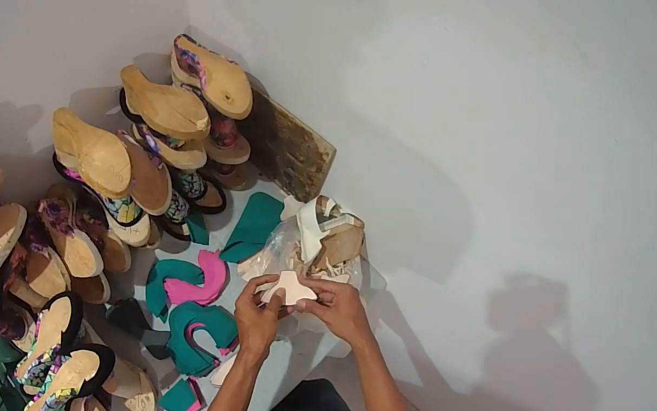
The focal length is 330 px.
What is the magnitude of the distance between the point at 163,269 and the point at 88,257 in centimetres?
21.9

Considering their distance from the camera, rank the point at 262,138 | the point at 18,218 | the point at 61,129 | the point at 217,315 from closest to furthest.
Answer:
the point at 18,218, the point at 61,129, the point at 217,315, the point at 262,138

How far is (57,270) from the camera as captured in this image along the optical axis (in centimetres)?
43.2

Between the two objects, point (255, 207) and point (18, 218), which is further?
point (255, 207)

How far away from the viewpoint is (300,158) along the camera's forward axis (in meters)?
0.690

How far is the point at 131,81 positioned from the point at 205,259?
41.8cm

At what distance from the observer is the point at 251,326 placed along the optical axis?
0.469 metres

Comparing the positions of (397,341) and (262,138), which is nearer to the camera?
(262,138)

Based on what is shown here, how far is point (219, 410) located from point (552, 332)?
1.806 feet

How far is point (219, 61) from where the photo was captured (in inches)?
21.17

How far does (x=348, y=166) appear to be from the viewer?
0.630 meters

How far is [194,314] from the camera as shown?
25.28 inches

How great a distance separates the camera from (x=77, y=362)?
36.9 centimetres

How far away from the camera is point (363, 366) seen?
46.7 cm

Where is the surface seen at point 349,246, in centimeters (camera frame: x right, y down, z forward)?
(4.5, 8.9, 71.9)

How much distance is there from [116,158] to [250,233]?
1.275ft

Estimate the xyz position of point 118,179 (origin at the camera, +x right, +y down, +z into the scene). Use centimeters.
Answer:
(-30.7, -4.6, 42.2)

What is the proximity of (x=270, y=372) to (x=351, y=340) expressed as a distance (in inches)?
10.29

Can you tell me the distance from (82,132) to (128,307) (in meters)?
0.403

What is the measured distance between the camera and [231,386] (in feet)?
1.331

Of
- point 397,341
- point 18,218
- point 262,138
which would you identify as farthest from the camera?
point 397,341

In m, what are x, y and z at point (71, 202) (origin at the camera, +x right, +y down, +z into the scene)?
(-0.543, -0.021, 0.559)

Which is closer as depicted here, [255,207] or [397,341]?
[255,207]
